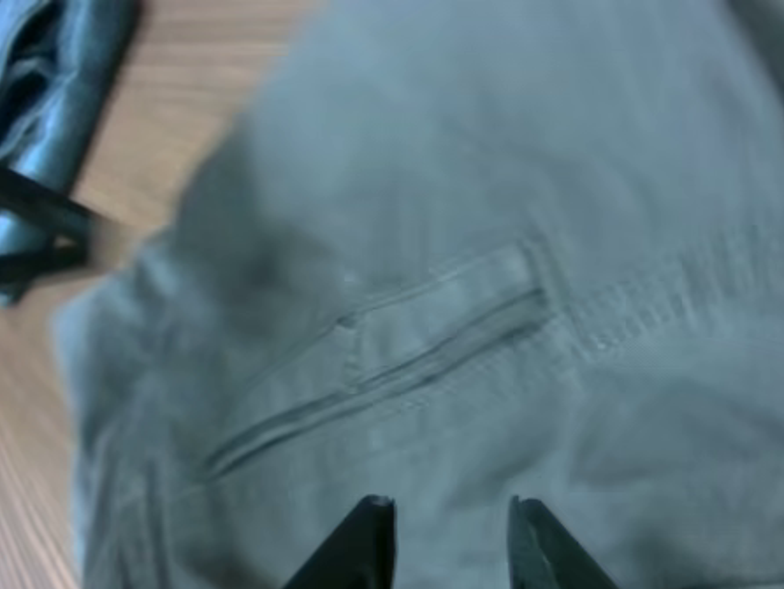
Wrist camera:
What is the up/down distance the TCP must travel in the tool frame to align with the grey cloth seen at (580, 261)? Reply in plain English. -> Should be 2.0 cm up.
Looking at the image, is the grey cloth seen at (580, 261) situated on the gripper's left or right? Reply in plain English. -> I'd say right.
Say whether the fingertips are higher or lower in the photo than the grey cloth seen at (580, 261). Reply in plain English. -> The fingertips are lower in the photo.
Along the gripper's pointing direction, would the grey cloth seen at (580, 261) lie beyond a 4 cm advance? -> Yes
